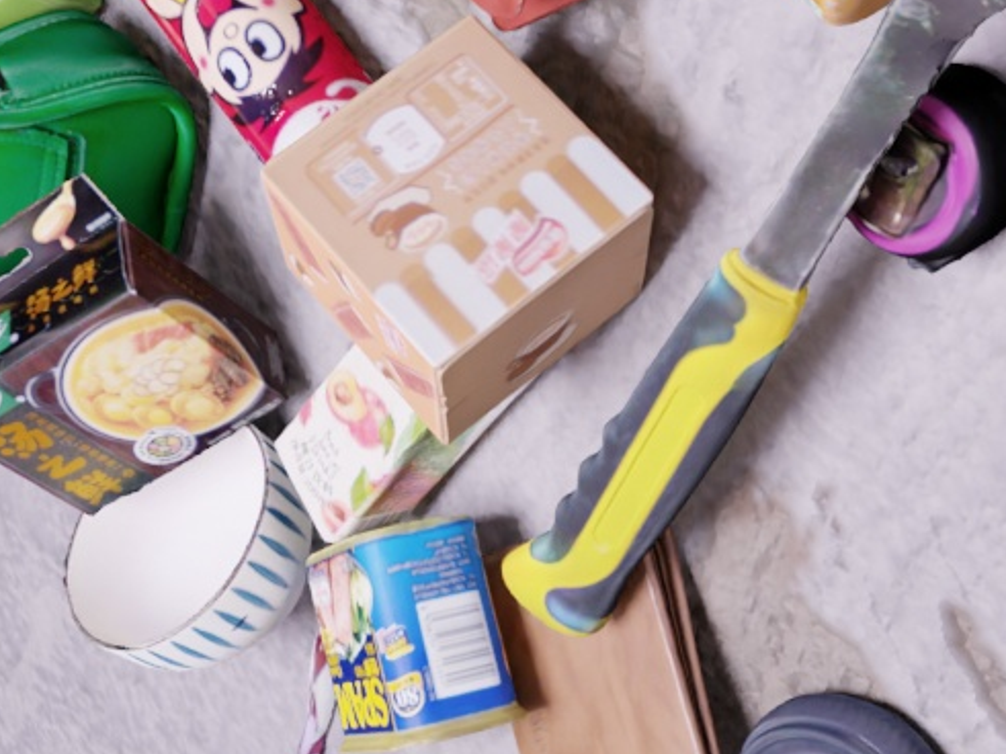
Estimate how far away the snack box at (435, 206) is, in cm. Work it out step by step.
Endpoints: (359, 92), (573, 349)
Physical span: about 11.4 cm
Span in pixels = sqrt((573 - 359)^2 + (349 - 92)^2) = 334 px
Focal length: about 1880 px
Depth = focal length * physical span / span in pixels = 1880 * 11.4 / 334 = 64.2 cm
